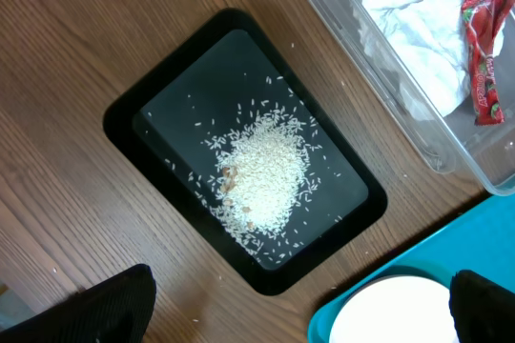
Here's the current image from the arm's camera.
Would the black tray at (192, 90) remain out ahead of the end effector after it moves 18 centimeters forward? Yes.
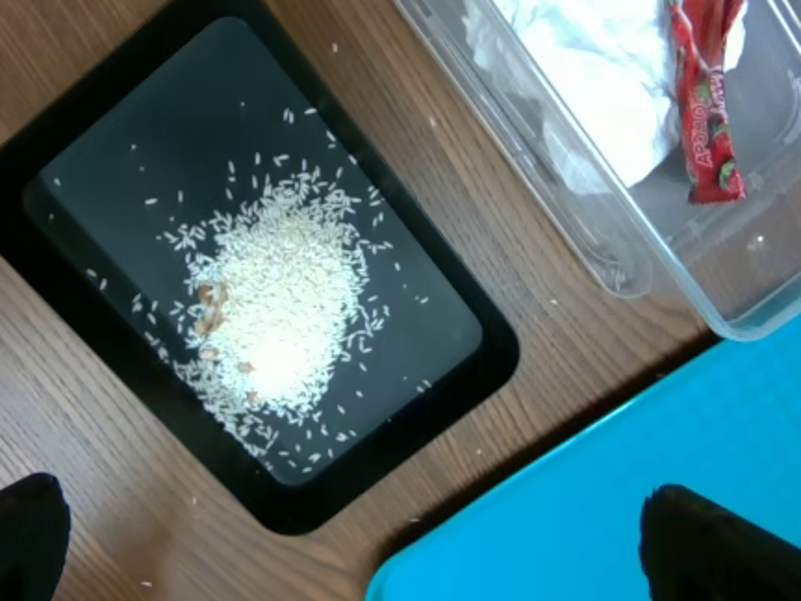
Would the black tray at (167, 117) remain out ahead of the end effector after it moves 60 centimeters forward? No.
